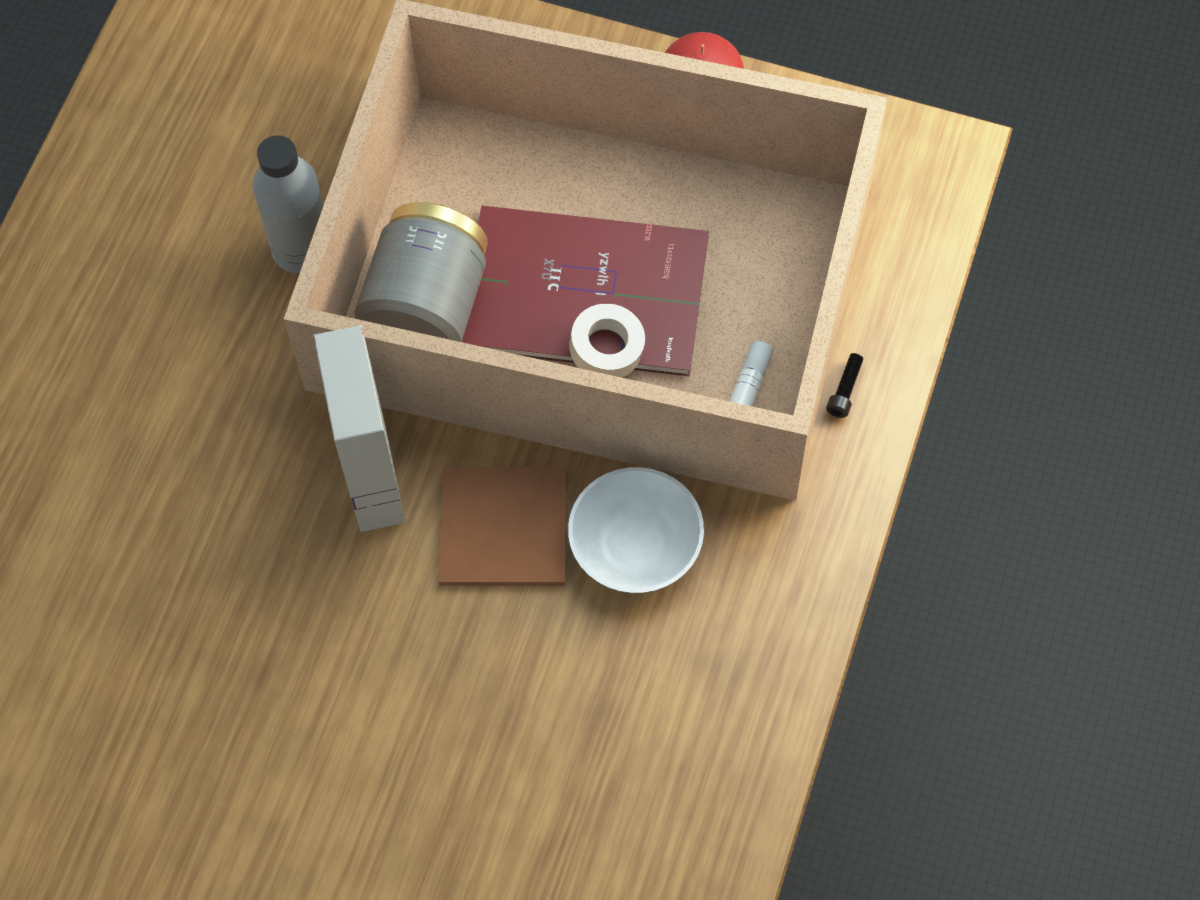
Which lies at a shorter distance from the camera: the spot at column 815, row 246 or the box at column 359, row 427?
The box at column 359, row 427 is the nearer one.
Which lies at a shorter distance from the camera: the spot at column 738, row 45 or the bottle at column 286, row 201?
The bottle at column 286, row 201 is the nearer one.
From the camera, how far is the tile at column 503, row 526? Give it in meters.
Estimated at 1.72 m.
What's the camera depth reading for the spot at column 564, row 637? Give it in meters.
About 1.69 m.
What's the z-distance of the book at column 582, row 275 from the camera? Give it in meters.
The depth is 1.80 m.
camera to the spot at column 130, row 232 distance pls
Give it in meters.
Roughly 1.84 m from the viewpoint.
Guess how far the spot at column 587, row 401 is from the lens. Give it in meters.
1.67 m, roughly.
